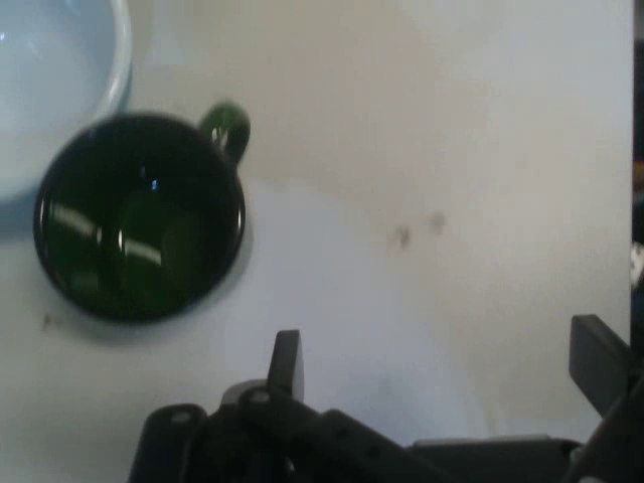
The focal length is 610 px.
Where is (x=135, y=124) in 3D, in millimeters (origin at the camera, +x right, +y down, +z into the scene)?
(-83, -52, 272)

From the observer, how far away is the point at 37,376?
0.326 metres

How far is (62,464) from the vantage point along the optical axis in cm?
31.9

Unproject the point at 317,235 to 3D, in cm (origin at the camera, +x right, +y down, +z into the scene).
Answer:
(-0.3, -0.3, 33.5)

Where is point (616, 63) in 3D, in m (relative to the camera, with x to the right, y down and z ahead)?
(0.166, -0.100, 0.347)

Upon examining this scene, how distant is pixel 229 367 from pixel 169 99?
0.155 m

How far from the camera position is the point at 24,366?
1.074ft

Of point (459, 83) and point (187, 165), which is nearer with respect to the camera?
point (187, 165)

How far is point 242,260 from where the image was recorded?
1.095 ft

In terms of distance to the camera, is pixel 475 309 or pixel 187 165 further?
pixel 475 309

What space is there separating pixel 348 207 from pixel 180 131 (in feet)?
0.344

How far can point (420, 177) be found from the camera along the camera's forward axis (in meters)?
0.339

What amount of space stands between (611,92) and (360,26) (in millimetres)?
146

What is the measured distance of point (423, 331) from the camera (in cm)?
32.8

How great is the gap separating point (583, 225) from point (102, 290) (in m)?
0.253

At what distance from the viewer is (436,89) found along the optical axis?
13.65 inches

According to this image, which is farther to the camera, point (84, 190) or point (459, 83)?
point (459, 83)

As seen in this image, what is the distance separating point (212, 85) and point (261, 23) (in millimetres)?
46

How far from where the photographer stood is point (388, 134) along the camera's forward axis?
34.3cm

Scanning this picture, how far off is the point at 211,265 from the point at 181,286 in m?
0.019

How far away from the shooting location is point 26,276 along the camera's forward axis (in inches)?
13.13
